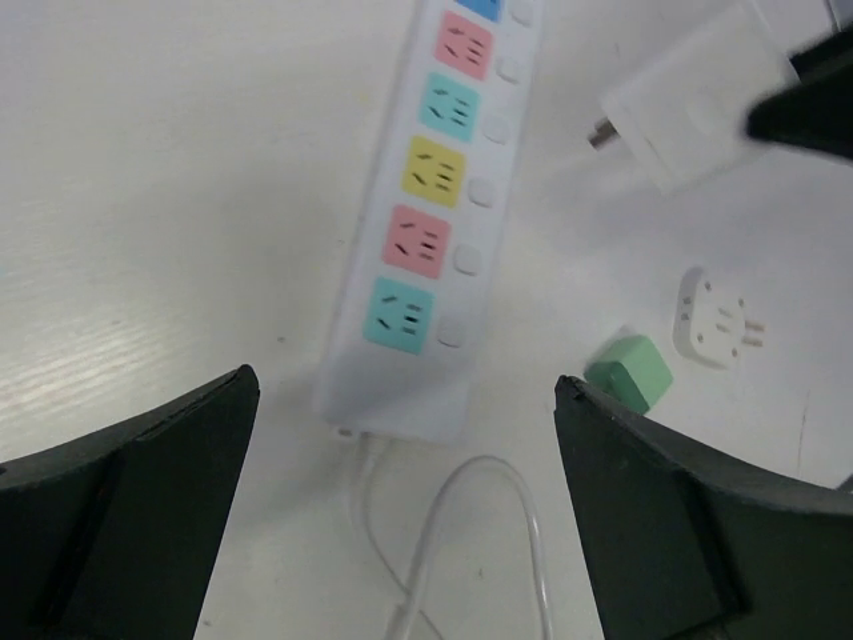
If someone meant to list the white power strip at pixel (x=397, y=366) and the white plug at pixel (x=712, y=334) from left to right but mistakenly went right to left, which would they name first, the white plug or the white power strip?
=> the white plug
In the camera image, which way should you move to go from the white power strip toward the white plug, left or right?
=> right
